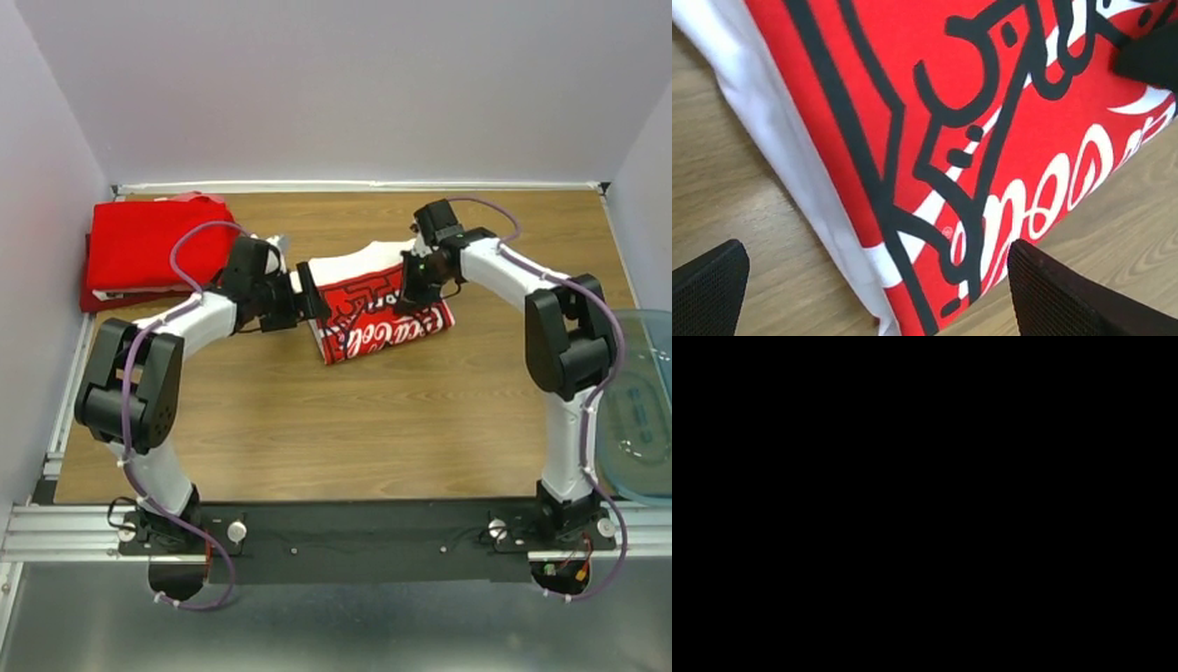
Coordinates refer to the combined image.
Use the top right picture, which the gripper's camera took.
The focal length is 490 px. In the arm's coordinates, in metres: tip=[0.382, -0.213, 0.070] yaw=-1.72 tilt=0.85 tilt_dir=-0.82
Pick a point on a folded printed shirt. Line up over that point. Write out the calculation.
Folded printed shirt: at (992, 70)
Going straight down, the gripper lands at: (816, 220)
Gap right in the picture: about 0.071 m
Gap up in the picture: about 0.052 m
Picture right, in the arm's axes = (cos(yaw), sin(yaw)) = (cos(-1.72), sin(-1.72)) = (-0.149, -0.989)
Picture up, in the arm's axes = (-sin(yaw), cos(yaw)) = (0.989, -0.149)
Move = gap right * picture right + gap up * picture up = 0.071 * (-0.149, -0.989) + 0.052 * (0.989, -0.149) = (0.041, -0.078) m
Goal = tip + move = (0.382, -0.213) + (0.041, -0.078) = (0.423, -0.291) m
Distance to move = sqrt(0.041^2 + (-0.078)^2) = 0.088 m
Already lined up (within 0.02 m)? 0.088 >= 0.02, so no
